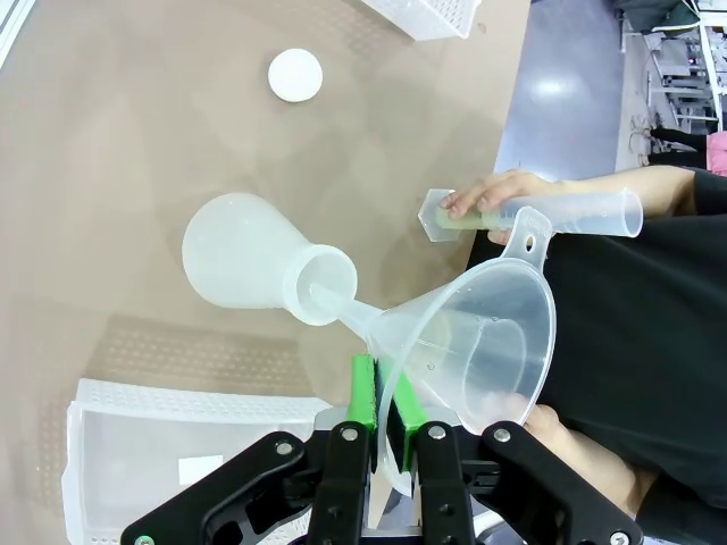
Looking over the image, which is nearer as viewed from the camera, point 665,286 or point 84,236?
point 84,236

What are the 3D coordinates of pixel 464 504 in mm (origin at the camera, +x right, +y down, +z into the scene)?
(20, 47, 76)

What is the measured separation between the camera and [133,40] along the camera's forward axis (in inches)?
10.64

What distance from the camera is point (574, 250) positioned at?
19.03 inches

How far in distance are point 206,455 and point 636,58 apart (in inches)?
177.49

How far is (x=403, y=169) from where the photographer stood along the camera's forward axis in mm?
473

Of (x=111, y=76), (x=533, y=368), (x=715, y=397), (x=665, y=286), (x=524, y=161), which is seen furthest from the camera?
(x=524, y=161)

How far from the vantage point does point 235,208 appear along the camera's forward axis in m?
0.33

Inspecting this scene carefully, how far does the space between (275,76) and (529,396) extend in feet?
1.12

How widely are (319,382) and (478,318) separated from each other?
0.31 metres

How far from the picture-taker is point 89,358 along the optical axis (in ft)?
0.99

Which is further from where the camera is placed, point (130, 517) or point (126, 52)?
point (130, 517)

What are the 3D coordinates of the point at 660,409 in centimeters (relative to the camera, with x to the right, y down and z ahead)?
(33.1, 14.7, 36.5)

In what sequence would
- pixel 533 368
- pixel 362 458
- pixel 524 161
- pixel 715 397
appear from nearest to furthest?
pixel 362 458 → pixel 533 368 → pixel 715 397 → pixel 524 161

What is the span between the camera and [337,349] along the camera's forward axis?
0.47 m

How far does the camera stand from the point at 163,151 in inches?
12.27

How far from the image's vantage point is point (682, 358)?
358 mm

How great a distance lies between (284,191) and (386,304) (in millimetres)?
190

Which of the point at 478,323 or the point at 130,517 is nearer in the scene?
the point at 478,323

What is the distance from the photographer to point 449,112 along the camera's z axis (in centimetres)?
50.1

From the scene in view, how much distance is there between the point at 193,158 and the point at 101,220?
0.10 m

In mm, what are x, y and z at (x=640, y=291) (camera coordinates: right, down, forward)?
(319, 14, 408)

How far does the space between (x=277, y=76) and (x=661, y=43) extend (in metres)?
5.03
